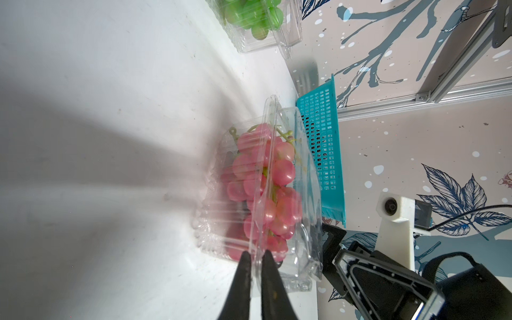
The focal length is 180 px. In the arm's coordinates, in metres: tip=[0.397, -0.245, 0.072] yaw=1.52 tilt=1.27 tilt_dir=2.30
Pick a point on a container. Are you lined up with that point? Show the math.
Container: at (260, 23)
Going straight down, the gripper lands at: (176, 249)
Error right in the picture ≈ 0.032 m
Error up in the picture ≈ 0.189 m
Picture right, in the arm's axes = (cos(yaw), sin(yaw)) = (cos(1.52), sin(1.52)) = (0.051, 0.999)
Picture up, in the arm's axes = (-sin(yaw), cos(yaw)) = (-0.999, 0.051)
Move = error right * picture right + error up * picture up = 0.032 * (0.051, 0.999) + 0.189 * (-0.999, 0.051) = (-0.187, 0.042) m
New position = tip + move = (0.397, -0.245) + (-0.187, 0.042) = (0.210, -0.203) m
Length of the move = sqrt((-0.187)^2 + 0.042^2) = 0.192 m
Lined up (within 0.02 m)? 0.192 >= 0.02, so no
